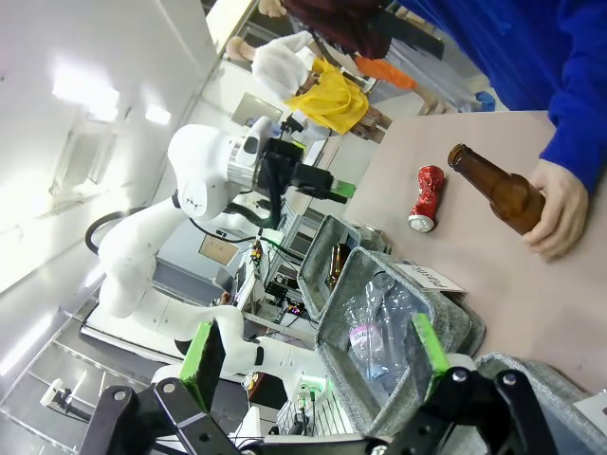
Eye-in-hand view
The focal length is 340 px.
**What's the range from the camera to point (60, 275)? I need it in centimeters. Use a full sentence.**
From the lens, point (60, 275) is about 317 cm away.

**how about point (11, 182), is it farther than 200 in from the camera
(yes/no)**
No

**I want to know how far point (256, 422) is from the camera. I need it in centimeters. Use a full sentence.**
Point (256, 422) is at a depth of 106 cm.

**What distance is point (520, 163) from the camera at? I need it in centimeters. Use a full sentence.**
The estimated depth of point (520, 163) from the camera is 45 cm.

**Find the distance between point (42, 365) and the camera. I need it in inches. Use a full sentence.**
The range from the camera to point (42, 365) is 110 in.

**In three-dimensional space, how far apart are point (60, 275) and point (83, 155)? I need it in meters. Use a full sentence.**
A string stretched from point (60, 275) to point (83, 155) would measure 1.40 m.

